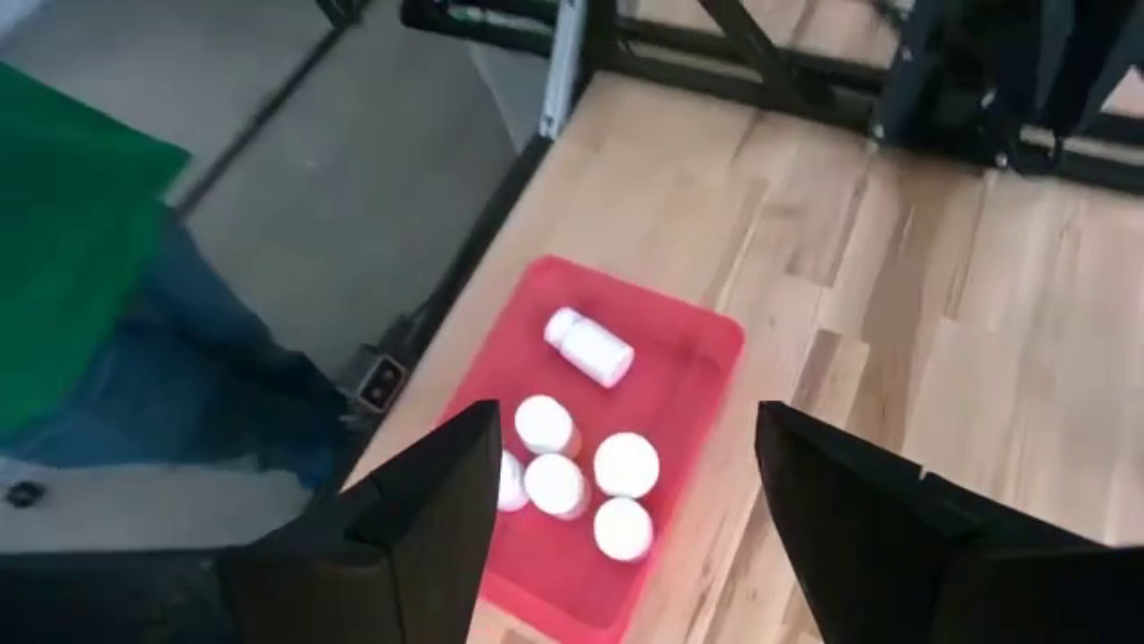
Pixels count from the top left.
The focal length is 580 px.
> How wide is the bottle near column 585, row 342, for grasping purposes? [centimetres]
3.9
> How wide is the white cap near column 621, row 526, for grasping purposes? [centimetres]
3.9
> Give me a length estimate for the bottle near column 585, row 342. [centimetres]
7.8
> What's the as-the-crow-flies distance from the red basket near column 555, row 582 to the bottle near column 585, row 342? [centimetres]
18.7
